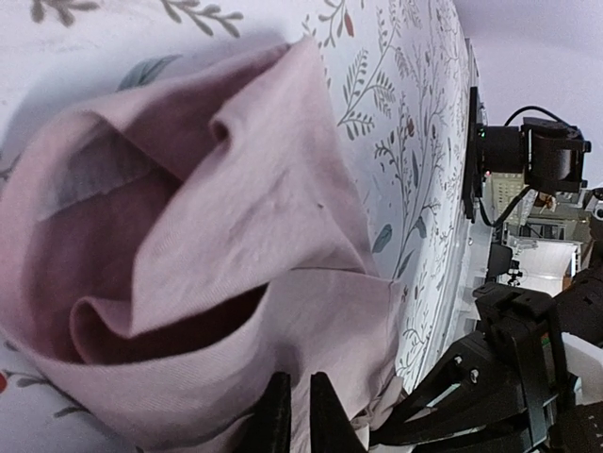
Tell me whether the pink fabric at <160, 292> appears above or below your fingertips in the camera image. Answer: above
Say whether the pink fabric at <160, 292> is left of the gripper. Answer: yes
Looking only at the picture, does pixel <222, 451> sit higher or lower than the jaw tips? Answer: lower
